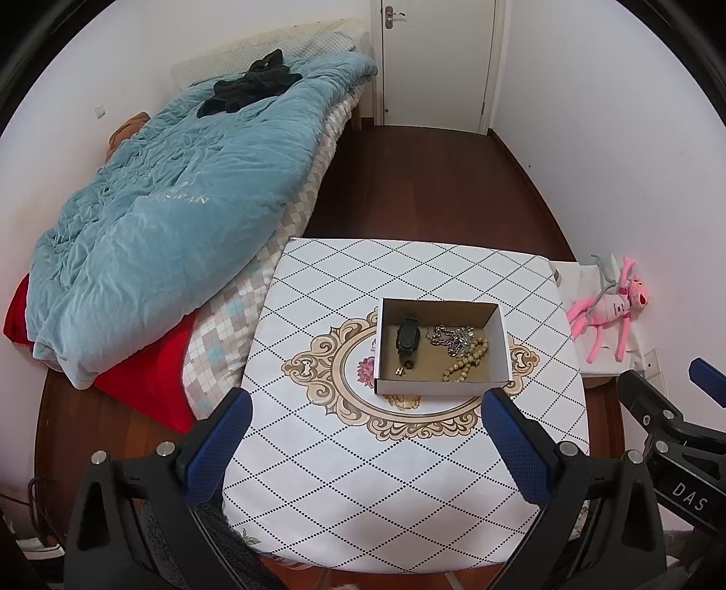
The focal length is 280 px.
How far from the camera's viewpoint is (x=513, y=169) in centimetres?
153.7

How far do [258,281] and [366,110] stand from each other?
197.9 centimetres

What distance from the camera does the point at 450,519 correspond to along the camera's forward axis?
282mm

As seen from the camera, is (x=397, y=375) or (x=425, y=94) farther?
(x=425, y=94)

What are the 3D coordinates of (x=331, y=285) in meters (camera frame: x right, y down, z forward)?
(-0.060, -0.041, 0.492)

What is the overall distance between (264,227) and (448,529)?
22.89 inches

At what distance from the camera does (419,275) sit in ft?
1.634

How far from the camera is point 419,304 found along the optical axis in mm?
391

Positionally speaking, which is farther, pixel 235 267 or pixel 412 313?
pixel 235 267

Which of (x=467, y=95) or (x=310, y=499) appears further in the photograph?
(x=467, y=95)

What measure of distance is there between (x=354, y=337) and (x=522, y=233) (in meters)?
1.196

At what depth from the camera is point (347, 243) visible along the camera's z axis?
0.545m

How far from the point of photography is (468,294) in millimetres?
473

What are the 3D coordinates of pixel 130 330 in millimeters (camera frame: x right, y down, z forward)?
(-349, 32, 305)

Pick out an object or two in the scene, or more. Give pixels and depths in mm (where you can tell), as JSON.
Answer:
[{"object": "white cardboard box", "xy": [443, 386], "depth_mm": 333}, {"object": "silver chain", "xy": [447, 337]}, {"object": "black watch", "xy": [407, 338], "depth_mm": 372}, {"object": "teal quilt", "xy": [173, 218], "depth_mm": 367}, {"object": "white diamond-pattern cloth", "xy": [363, 477], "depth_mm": 323}, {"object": "pink plush toy", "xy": [608, 313]}]

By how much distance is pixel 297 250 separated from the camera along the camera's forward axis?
541 mm

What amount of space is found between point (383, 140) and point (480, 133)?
34.14 inches

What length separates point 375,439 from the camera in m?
0.352
